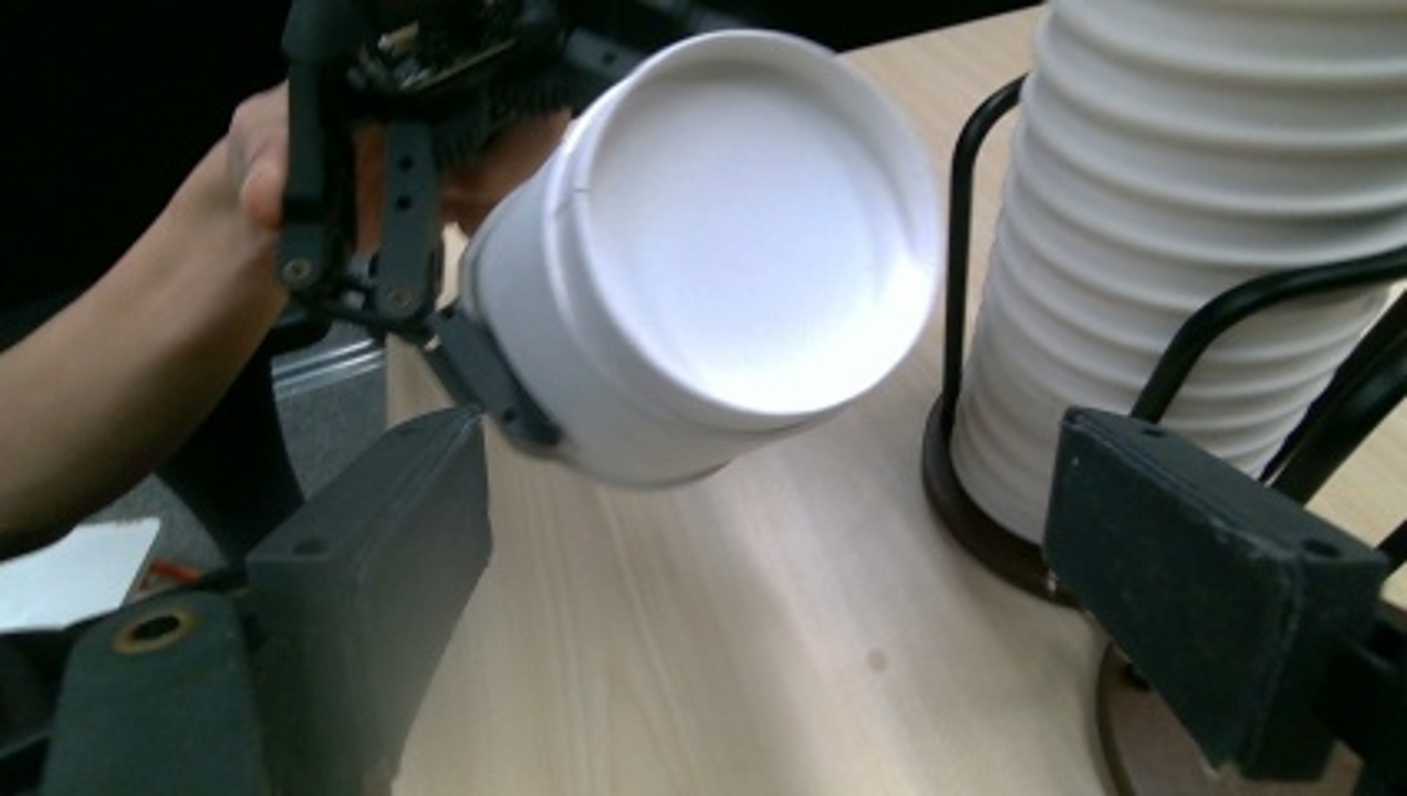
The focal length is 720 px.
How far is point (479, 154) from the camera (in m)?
0.19
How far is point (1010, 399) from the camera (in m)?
0.20
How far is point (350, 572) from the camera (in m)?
0.06
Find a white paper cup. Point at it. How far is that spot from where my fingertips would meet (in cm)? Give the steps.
Where the fingertips would meet: pixel (759, 439), depth ≈ 11.2 cm
White paper cup: pixel (701, 280), depth ≈ 10.8 cm
Forward = object depth - fingertip depth = 10.8 - 11.2 = -0.4 cm
Right of the fingertips ≈ -0.9 cm
Down from the fingertips ≈ -2.4 cm
Distance = √(forward² + right² + down²) = √((-0.4)² + (-0.9)² + (-2.4)²) = 2.6 cm
